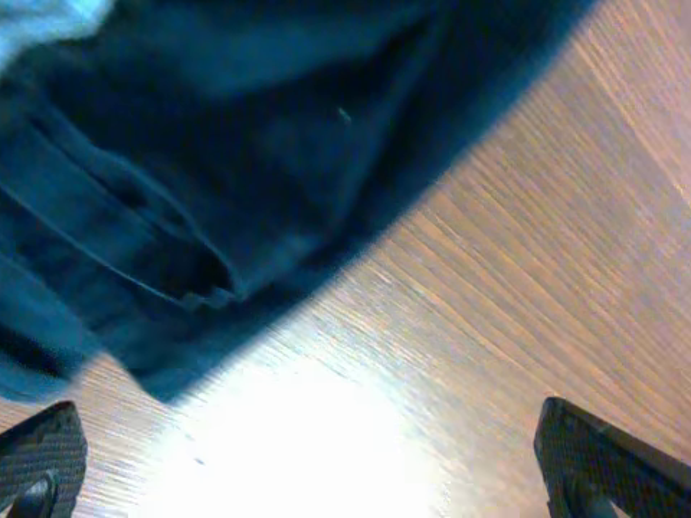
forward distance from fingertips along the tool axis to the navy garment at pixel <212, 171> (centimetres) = 3
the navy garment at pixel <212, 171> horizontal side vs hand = left
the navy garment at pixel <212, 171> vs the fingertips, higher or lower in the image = higher
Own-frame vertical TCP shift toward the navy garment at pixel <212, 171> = up
